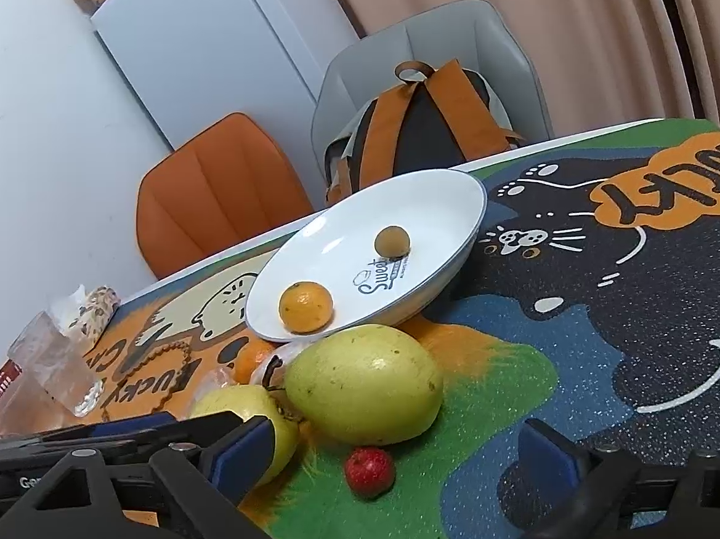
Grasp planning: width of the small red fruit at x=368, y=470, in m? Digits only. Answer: 0.025
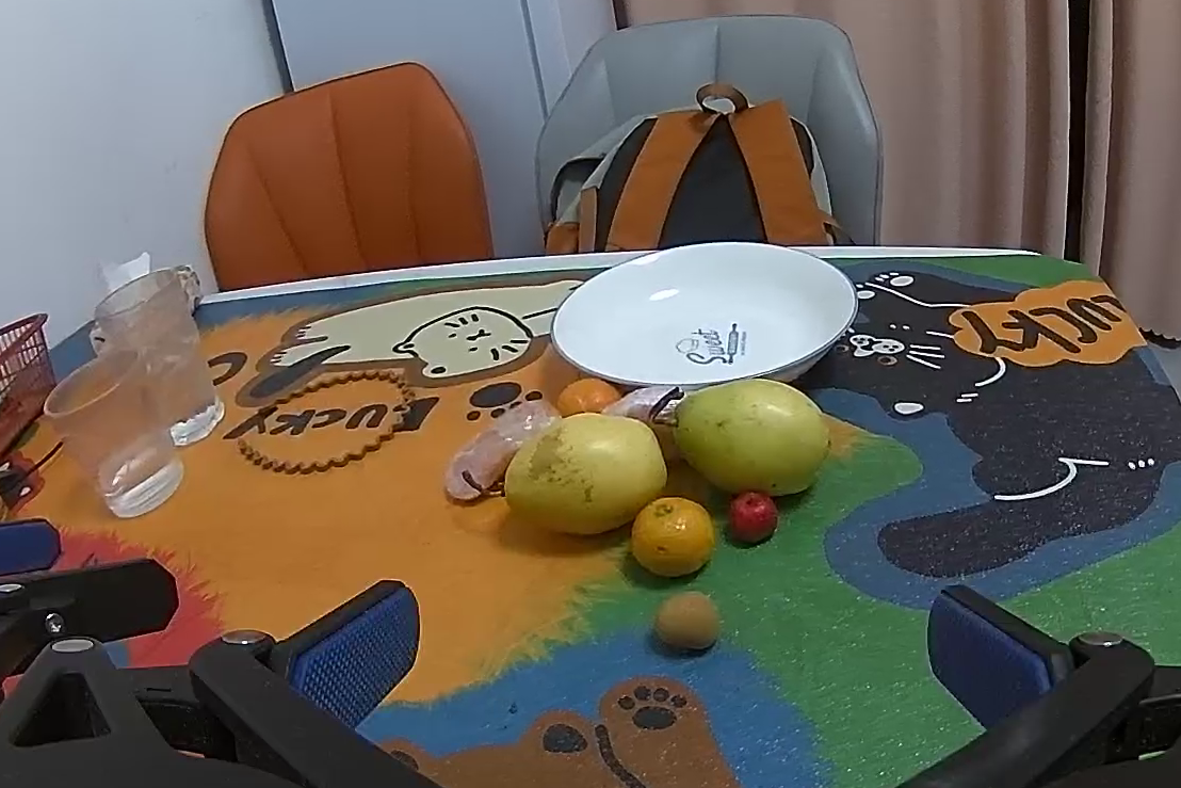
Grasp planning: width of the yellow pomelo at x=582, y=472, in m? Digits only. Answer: 0.081
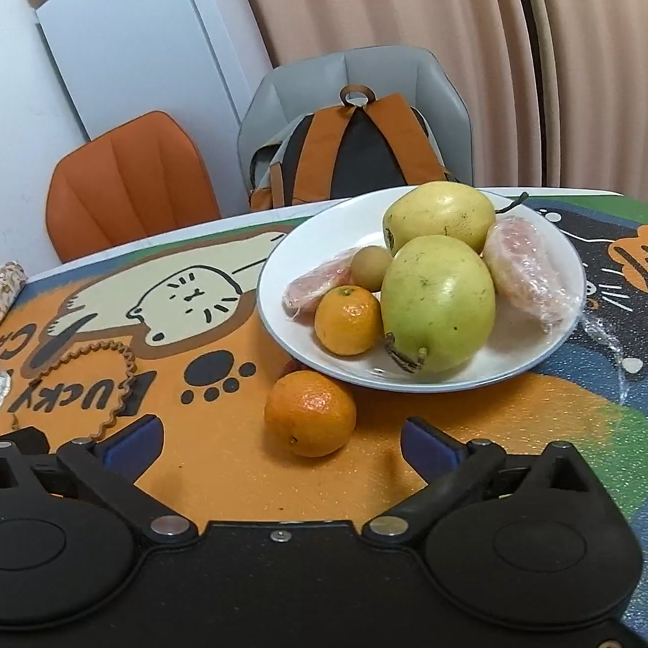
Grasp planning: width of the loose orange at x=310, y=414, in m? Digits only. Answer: 0.043
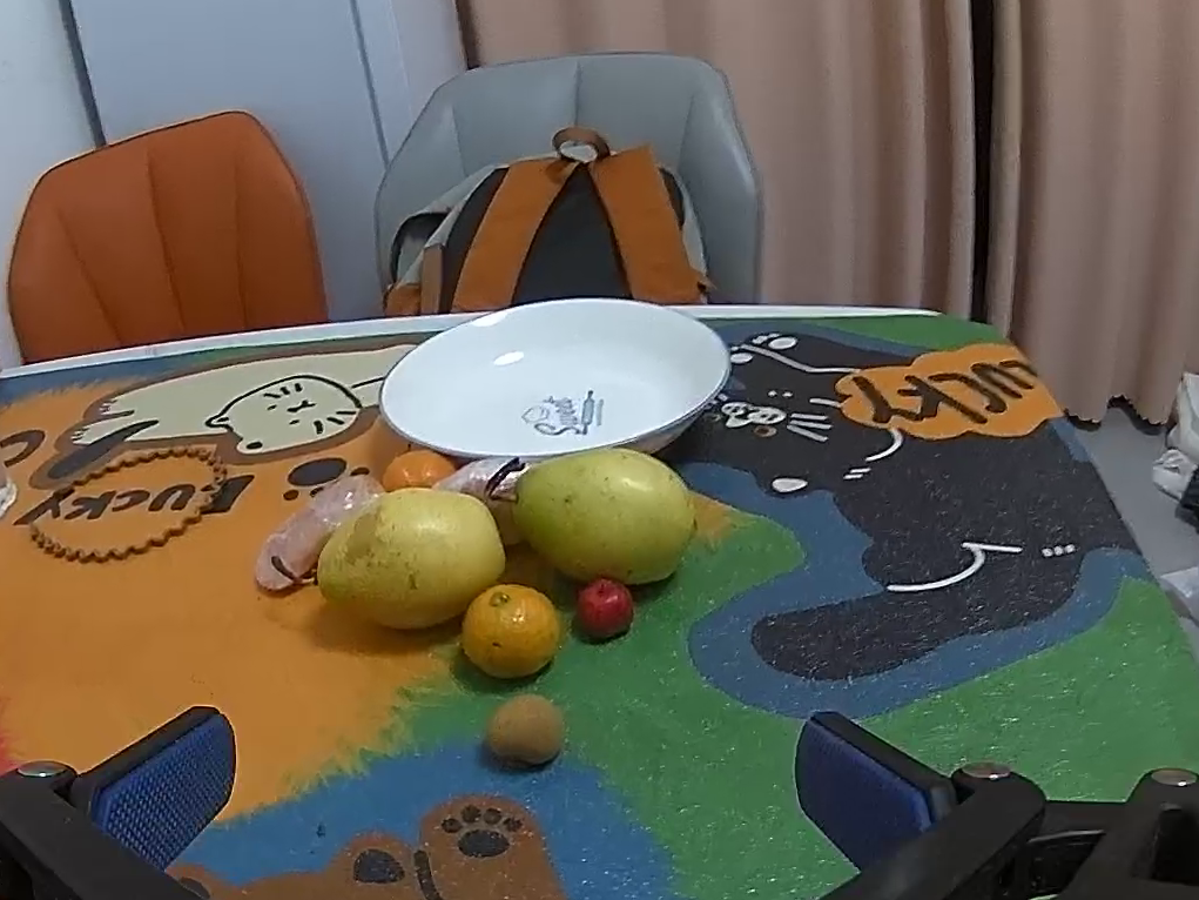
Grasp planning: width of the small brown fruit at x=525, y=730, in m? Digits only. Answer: 0.030
